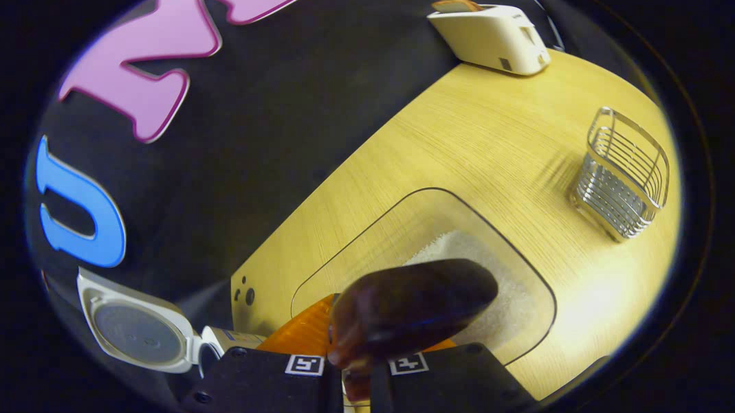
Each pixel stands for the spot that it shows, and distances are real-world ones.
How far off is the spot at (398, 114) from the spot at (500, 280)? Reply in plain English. approx 40 centimeters
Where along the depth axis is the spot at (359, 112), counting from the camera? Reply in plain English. It's 37 centimeters away.
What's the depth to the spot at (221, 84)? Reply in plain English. It's roughly 20 centimeters from the lens.
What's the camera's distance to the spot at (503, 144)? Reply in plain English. It's 26 centimeters away.
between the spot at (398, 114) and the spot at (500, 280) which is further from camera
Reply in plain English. That's the spot at (398, 114).
